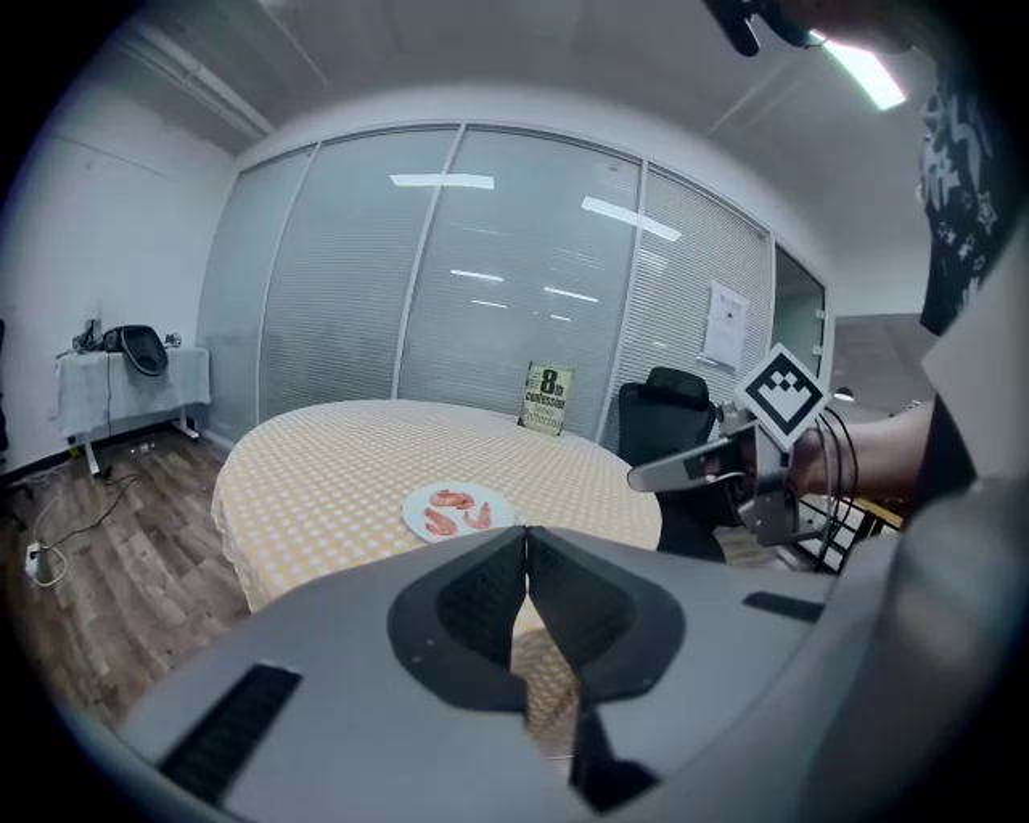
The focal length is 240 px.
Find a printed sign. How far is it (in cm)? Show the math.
Position in the image: (549, 384)
Opposite edges: (525, 394), (564, 402)
Span in pixels = √((564 − 525)² + (402 − 394)²) = 40 px
True span ≈ 14.9 cm
Distance = focal length × true span / span in pixels = 240 × 14.9 / 40 = 89.4 cm
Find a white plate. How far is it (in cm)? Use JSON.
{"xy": [502, 515], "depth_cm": 33.4}
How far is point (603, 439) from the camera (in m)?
1.249
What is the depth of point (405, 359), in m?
1.173
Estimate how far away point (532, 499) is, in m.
0.408
